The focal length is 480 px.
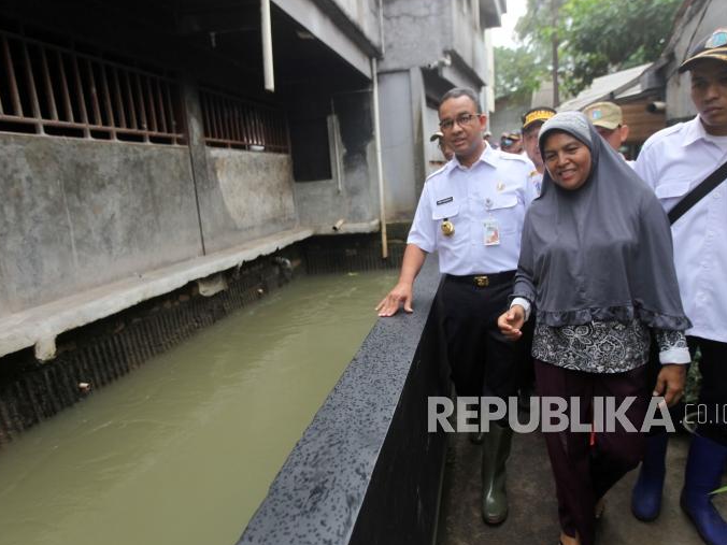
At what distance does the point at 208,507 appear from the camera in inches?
115

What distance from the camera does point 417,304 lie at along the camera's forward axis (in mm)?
2560

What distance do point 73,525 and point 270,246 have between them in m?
4.93

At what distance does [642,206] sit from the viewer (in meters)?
1.62

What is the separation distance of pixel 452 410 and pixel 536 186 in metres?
1.41

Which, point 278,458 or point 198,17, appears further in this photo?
point 198,17

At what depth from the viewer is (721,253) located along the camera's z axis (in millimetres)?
1816

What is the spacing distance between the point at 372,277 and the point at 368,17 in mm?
4581

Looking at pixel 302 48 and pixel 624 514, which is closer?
pixel 624 514

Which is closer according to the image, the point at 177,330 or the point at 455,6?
the point at 177,330

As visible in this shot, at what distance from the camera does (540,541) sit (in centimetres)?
199

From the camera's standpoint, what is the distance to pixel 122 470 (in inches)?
133

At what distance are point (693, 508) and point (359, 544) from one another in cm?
170

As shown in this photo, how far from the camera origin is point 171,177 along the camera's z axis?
6025mm

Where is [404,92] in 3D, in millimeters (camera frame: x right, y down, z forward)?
(842, -3644, 9646)

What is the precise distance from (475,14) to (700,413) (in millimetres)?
13439

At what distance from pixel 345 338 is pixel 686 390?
3660mm

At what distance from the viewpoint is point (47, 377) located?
4.02 metres

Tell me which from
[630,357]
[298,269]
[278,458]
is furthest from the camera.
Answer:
[298,269]

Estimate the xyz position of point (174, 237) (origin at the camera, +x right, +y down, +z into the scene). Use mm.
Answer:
(-2392, -449, 6053)

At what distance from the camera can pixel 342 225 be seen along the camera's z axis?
9285 millimetres

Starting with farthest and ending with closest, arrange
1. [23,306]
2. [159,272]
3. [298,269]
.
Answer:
[298,269]
[159,272]
[23,306]

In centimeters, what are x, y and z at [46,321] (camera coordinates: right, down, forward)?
(-241, 38, 364)
